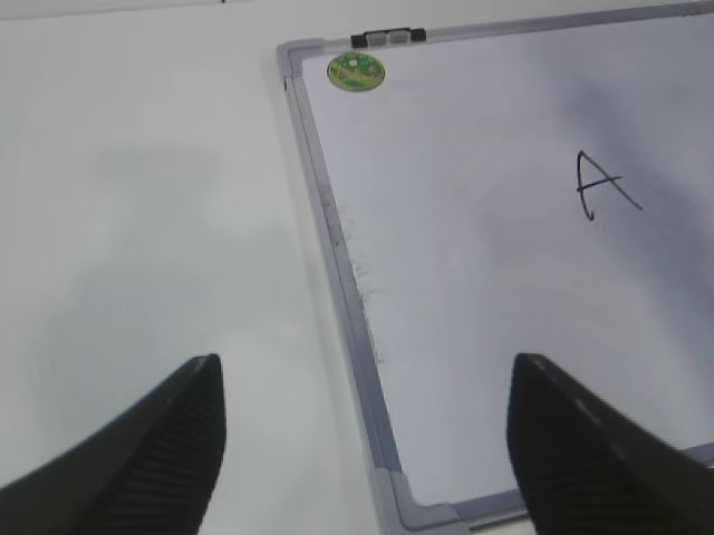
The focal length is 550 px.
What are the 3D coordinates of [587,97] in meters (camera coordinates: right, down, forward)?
(0.217, -0.144, 0.523)

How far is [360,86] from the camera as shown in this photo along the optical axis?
0.51m

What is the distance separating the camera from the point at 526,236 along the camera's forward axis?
434 mm

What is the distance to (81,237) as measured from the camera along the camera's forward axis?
1.362 feet

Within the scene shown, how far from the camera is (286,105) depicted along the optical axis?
1.652ft

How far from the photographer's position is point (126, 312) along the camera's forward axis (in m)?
0.39

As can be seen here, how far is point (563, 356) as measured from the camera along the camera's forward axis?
0.38m

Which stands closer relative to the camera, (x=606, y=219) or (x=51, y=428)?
(x=51, y=428)

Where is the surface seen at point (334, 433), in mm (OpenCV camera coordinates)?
(-15, 117, 350)

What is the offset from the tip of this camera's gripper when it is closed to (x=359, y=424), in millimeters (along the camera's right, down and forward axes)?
(-1, 81, 233)

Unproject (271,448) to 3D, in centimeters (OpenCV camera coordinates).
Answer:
(-5.3, 12.4, 34.3)

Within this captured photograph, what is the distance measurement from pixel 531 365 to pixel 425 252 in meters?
0.31

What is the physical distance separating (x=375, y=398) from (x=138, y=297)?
0.597 ft

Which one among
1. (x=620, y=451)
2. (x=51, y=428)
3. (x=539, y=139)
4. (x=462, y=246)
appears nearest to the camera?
(x=620, y=451)

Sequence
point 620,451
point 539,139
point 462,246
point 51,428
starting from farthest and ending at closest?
point 539,139 → point 462,246 → point 51,428 → point 620,451

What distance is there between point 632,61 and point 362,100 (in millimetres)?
280

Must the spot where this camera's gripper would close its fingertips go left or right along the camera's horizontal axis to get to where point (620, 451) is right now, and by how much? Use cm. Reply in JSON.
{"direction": "right", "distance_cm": 3.5}

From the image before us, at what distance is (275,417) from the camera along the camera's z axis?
35.3 cm

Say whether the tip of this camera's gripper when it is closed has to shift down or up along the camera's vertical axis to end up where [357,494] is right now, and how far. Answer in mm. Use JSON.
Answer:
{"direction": "down", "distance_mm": 116}

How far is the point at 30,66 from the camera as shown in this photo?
1.676 ft

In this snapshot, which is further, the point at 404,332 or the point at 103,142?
the point at 103,142

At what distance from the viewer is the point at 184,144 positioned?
0.47m

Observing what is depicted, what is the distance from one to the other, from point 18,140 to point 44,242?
111 millimetres

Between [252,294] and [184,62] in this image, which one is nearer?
[252,294]

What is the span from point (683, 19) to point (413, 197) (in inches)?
15.65

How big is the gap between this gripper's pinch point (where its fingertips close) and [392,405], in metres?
0.25

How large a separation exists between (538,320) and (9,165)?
0.43 meters
